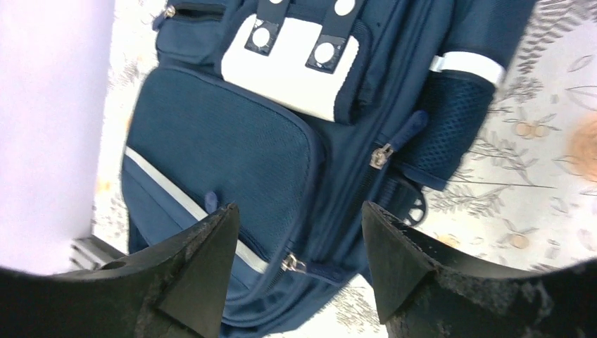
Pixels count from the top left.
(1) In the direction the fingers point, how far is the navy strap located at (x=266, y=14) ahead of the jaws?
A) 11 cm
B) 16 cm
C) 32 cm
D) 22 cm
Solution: B) 16 cm
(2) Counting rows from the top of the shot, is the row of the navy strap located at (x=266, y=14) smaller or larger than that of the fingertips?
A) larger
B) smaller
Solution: B) smaller
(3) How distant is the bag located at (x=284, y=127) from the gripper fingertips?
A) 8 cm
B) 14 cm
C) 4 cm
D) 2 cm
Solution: A) 8 cm
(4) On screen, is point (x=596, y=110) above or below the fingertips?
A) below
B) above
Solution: B) above
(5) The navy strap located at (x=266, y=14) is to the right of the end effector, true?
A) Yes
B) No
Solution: B) No
